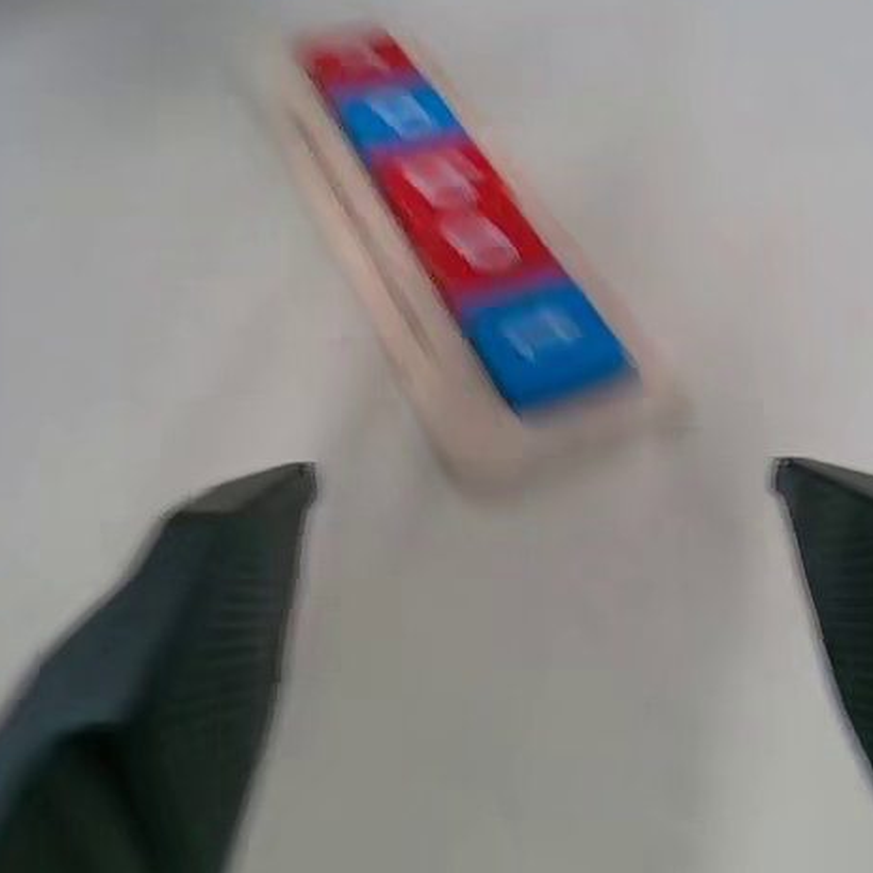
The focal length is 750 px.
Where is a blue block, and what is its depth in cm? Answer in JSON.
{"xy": [545, 347], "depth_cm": 17.7}
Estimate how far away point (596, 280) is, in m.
0.203
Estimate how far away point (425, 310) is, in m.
0.189
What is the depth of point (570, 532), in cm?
15.9
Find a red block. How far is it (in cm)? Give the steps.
Pixel: (361, 59)
Opposite edges: (304, 69), (404, 52)
Size in the image = √((404 − 304)² + (69 − 52)²) = 101 px
Physical size ≈ 3.3 cm
Distance = focal length × physical size / size in the image = 750 × 3.3 / 101 = 24.5 cm
